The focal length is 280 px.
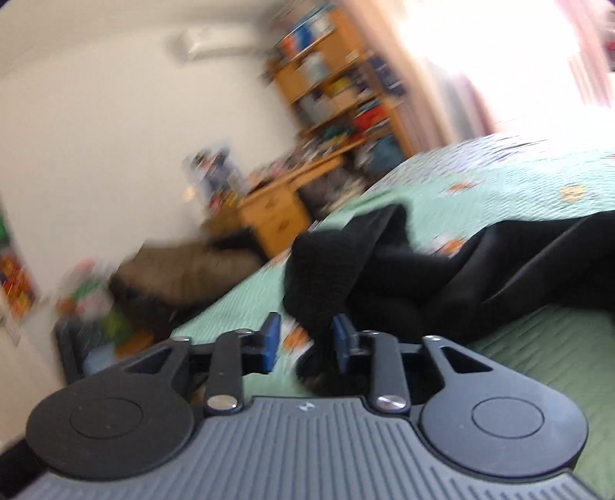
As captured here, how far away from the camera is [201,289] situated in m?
1.306

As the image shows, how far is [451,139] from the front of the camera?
6.877 feet

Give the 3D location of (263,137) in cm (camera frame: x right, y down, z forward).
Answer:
(-40.9, -103.7, 248.5)

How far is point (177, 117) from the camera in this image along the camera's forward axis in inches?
75.81

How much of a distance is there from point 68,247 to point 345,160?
2.393 meters

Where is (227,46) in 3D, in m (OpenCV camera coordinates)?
(-0.742, -1.880, 2.073)

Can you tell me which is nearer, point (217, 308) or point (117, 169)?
point (217, 308)

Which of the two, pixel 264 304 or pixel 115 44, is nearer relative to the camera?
pixel 264 304

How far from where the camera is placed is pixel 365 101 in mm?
2232

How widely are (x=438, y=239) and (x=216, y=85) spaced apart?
2428mm

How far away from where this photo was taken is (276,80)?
2568mm

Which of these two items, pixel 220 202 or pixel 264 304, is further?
pixel 220 202

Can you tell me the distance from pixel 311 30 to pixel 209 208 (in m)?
1.847

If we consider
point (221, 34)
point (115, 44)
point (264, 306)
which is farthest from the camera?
point (221, 34)

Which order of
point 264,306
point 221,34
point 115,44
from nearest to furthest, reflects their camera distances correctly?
point 264,306 → point 115,44 → point 221,34

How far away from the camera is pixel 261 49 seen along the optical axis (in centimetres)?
242.7

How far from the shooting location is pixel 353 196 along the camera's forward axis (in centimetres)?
246.7

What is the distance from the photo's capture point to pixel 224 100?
7.289ft

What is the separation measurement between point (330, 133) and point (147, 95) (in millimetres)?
1710

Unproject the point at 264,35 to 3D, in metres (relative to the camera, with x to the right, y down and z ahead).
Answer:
(-0.479, -2.361, 2.474)

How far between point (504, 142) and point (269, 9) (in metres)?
2.743

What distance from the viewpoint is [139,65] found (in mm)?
1663

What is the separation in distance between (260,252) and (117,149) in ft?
4.329
